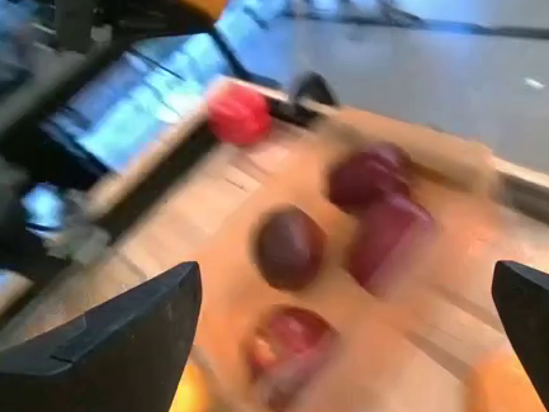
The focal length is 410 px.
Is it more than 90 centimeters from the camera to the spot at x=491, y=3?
Yes.
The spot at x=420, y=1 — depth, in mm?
2367
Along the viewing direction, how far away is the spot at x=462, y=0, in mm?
2153
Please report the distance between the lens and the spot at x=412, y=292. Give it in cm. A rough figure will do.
29
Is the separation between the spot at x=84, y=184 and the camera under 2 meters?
Yes.
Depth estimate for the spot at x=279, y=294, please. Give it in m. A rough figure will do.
0.40
